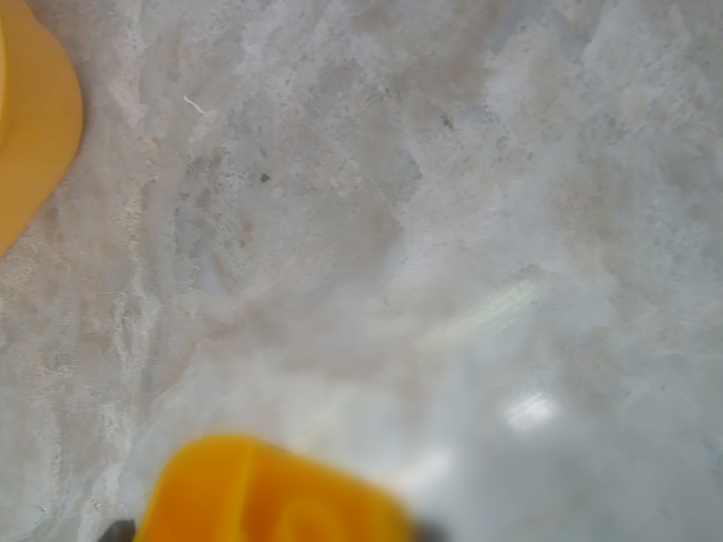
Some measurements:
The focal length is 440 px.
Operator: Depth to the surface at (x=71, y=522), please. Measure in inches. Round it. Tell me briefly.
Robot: Around 8 inches.
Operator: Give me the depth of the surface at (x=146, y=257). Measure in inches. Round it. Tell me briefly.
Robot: Roughly 8 inches from the viewpoint.
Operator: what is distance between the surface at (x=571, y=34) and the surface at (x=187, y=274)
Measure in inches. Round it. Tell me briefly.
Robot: approx 7 inches
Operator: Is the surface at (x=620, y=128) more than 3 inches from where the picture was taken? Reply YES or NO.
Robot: YES.
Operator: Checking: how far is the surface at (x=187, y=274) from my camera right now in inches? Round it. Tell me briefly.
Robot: Maybe 8 inches.
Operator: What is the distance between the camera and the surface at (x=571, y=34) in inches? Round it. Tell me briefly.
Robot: Around 8 inches.
